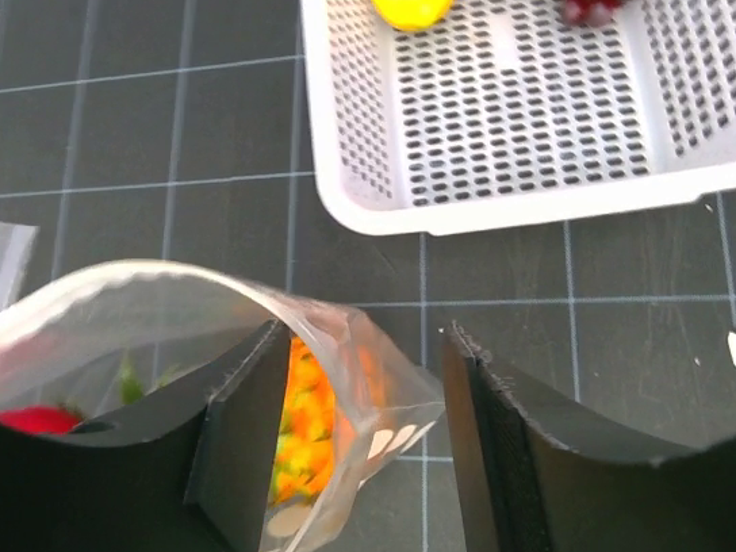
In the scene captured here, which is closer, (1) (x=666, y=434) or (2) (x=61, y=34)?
(1) (x=666, y=434)

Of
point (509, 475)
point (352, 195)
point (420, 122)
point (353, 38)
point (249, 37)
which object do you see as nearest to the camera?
point (509, 475)

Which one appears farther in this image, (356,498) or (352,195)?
(356,498)

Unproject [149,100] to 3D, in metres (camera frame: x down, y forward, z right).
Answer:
(-0.157, 0.471, -0.195)

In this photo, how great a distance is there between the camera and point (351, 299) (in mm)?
400

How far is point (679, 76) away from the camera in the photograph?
34.7 cm

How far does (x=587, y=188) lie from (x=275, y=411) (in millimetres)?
225

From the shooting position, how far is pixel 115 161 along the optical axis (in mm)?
465

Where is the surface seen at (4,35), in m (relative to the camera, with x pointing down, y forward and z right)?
(-0.238, 0.518, -0.359)

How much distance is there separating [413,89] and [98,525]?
40.8cm

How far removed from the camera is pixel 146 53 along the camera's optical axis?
0.48 m

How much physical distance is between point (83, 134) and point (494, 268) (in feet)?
1.26

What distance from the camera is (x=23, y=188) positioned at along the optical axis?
18.82 inches

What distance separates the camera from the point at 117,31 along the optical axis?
49.3 cm

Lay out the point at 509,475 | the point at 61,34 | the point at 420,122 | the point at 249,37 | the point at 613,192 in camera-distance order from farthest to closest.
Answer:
the point at 61,34
the point at 249,37
the point at 420,122
the point at 613,192
the point at 509,475

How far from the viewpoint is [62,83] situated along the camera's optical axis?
0.49 m

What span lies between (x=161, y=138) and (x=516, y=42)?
0.31m

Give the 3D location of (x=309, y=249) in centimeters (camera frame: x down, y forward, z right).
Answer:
(-2.1, 41.5, -4.6)

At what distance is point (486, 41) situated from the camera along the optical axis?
1.354ft

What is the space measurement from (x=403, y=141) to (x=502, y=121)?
0.250ft

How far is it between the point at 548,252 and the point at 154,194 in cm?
32.4

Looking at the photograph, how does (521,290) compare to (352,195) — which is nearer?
(352,195)

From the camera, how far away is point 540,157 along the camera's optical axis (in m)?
0.39
